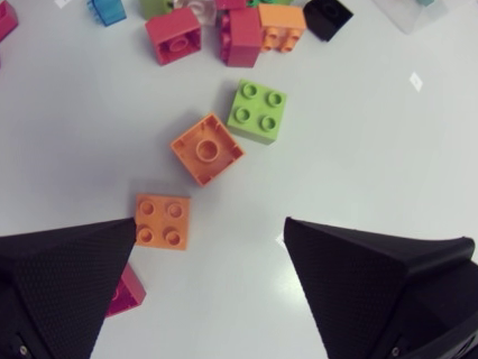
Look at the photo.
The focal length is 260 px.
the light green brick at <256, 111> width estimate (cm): 3
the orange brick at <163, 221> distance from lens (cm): 14
